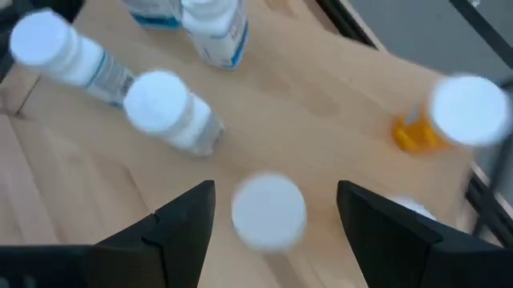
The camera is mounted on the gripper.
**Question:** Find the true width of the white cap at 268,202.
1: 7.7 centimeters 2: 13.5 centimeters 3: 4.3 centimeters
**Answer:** 3

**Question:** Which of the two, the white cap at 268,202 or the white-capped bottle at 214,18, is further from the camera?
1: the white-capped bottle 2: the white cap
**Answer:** 1

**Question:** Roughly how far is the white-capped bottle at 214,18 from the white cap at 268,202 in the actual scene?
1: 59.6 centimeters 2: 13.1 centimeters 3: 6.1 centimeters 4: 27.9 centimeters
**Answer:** 2

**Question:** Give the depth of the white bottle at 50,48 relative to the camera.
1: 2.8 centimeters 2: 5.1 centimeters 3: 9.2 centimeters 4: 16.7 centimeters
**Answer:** 4

